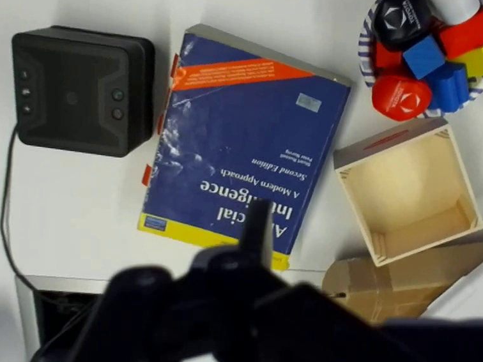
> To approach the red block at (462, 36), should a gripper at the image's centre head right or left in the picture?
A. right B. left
A
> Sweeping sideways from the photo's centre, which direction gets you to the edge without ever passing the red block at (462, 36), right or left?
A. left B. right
A
